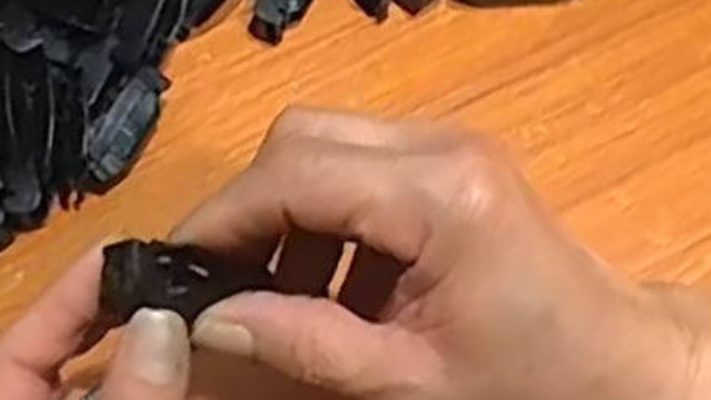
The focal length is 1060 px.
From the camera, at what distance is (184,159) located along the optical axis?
0.412m

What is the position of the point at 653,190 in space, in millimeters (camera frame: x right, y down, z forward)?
(113, -4, 411)

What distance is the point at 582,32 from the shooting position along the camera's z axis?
0.440 meters

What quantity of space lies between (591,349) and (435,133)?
66mm

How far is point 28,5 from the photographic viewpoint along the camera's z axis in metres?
0.403

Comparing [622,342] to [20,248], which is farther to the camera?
[20,248]

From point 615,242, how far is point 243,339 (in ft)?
0.581

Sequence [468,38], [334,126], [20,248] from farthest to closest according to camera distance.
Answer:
[468,38] > [20,248] > [334,126]

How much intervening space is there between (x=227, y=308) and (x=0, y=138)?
0.154 m

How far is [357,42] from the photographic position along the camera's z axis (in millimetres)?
439

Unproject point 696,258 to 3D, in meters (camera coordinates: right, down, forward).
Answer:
(0.125, 0.022, 0.398)

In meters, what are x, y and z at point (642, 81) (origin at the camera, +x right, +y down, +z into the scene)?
(0.115, -0.048, 0.433)

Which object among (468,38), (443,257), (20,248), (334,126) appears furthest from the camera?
(468,38)

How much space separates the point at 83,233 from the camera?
39.6 centimetres

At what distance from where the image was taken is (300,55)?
1.433 ft

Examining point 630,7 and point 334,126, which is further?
point 630,7

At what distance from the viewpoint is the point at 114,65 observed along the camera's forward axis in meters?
0.409

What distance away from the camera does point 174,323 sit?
0.908 feet

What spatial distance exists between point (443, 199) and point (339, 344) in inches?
1.89

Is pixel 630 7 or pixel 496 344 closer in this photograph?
pixel 496 344

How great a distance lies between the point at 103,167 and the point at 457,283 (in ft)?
0.593

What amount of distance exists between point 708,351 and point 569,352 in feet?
0.134

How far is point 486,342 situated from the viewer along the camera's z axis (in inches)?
10.27
